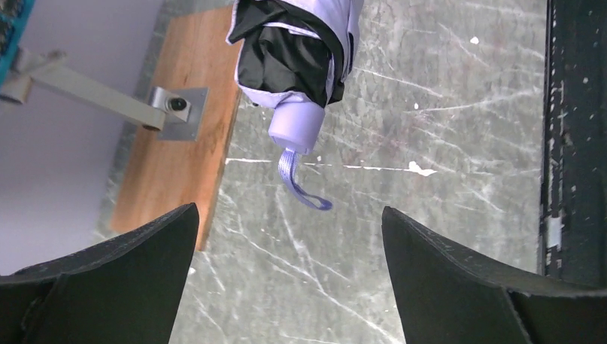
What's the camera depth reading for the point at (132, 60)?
It's about 68.1 centimetres away.
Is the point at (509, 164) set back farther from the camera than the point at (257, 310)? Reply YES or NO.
NO.
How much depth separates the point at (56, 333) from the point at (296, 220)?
Roughly 37.7 centimetres.
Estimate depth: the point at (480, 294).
I'd estimate 6.7 centimetres.
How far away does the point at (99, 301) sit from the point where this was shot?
Roughly 7.6 centimetres.
